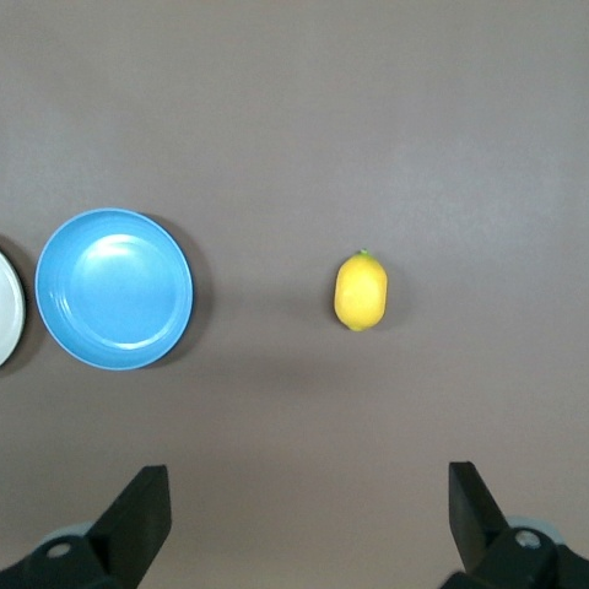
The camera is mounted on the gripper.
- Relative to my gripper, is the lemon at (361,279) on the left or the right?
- Easy: right.
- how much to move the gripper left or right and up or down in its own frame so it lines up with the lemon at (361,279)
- You'd move 3.6 centimetres to the right and 3.7 centimetres up.
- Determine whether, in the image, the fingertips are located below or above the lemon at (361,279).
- The fingertips appear below the lemon at (361,279) in the image.
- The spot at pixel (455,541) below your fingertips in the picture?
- Yes.
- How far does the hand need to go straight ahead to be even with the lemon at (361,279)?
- 36.1 centimetres.
